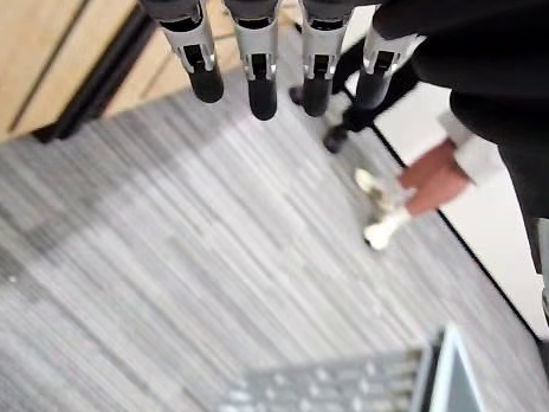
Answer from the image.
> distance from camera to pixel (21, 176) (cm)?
80.4
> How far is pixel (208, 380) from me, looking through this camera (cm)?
85.8
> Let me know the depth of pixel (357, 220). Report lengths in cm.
170.1
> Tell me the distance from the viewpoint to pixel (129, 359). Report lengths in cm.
77.8
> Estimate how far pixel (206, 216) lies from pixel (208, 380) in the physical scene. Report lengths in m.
0.427
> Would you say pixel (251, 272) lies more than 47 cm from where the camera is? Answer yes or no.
yes
